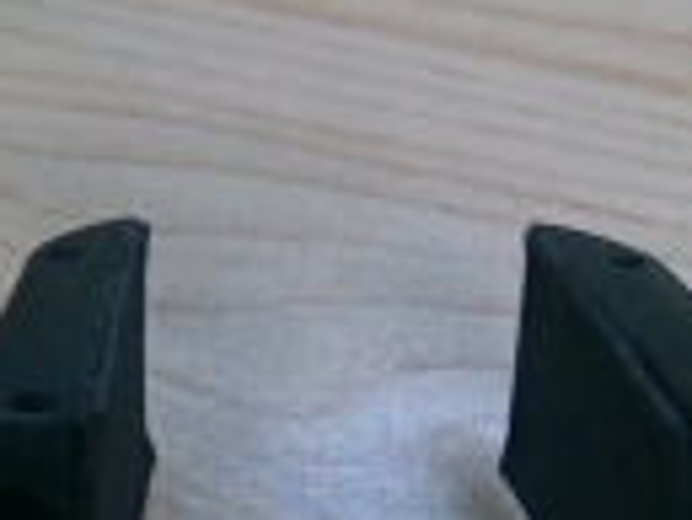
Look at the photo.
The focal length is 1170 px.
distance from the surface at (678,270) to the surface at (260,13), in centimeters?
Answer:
6.1
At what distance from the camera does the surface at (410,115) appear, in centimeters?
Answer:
14.3
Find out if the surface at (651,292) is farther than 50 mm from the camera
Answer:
Yes
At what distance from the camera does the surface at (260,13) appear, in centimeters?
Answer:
15.1
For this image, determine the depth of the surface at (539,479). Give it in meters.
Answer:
0.109
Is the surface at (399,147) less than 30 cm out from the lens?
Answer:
Yes
